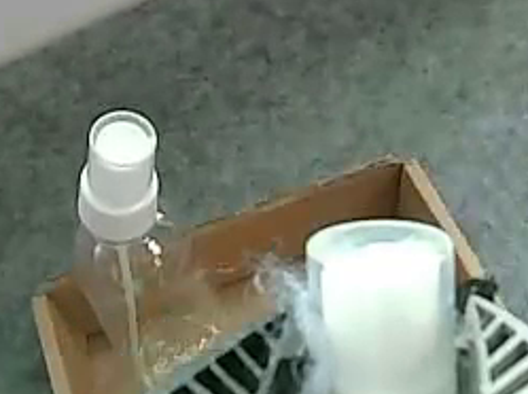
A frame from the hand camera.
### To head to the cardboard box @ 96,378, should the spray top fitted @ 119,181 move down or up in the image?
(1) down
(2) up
1

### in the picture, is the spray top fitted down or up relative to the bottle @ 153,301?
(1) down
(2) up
2

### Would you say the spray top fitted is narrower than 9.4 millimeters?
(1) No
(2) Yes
1

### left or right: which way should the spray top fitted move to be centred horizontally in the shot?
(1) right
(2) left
1

